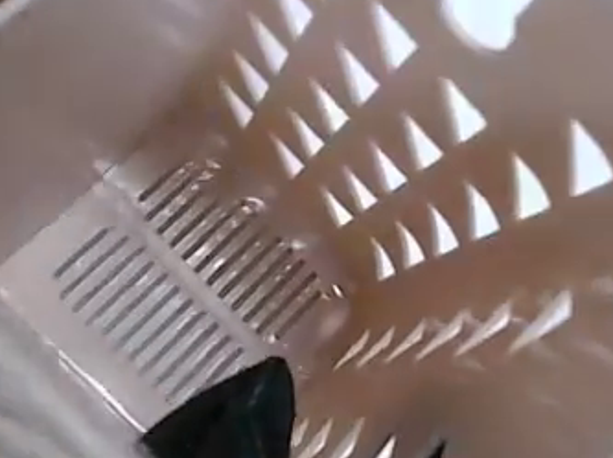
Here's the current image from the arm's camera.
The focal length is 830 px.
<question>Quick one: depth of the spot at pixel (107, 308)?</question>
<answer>~239 mm.</answer>
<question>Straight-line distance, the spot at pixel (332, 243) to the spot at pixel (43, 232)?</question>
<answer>~82 mm.</answer>
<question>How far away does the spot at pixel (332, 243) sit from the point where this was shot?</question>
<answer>~238 mm.</answer>
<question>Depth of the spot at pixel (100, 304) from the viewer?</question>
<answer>~239 mm.</answer>
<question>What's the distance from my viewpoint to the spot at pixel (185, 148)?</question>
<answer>~241 mm.</answer>
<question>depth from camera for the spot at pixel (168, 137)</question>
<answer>~241 mm.</answer>
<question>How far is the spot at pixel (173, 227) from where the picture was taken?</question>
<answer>~240 mm.</answer>
